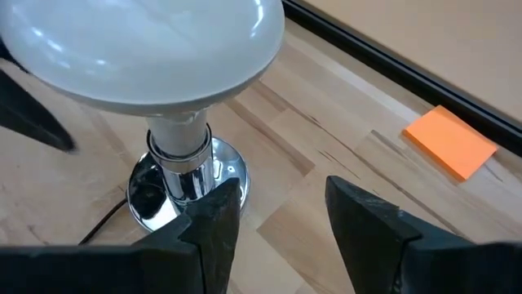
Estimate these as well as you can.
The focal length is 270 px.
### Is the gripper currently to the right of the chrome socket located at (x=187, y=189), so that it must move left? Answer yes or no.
yes

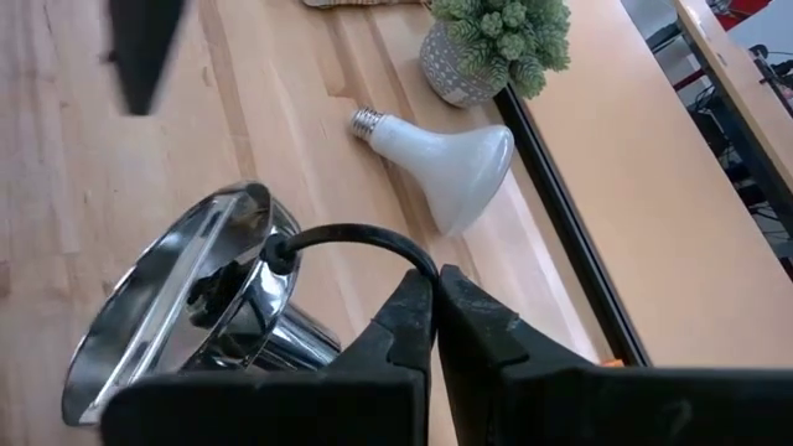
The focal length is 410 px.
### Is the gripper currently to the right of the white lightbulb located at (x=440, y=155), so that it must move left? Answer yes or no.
no

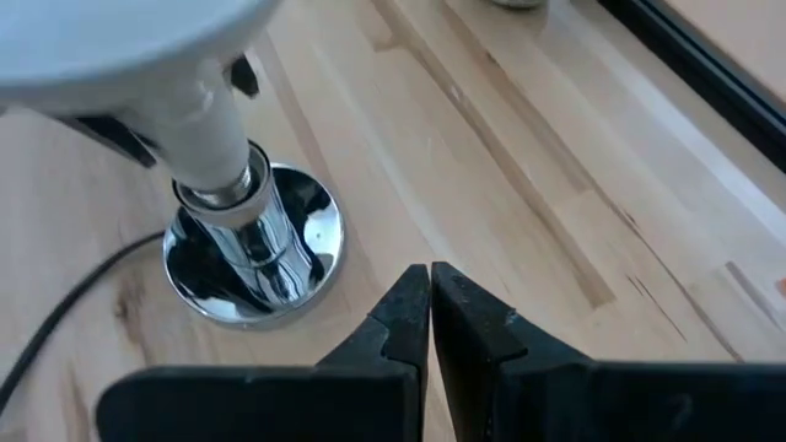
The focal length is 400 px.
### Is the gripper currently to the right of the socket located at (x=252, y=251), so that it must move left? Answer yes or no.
yes

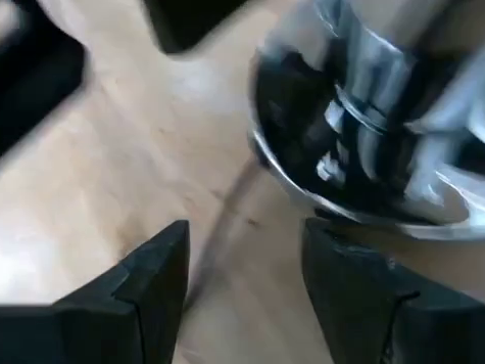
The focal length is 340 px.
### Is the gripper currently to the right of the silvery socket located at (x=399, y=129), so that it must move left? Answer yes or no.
no

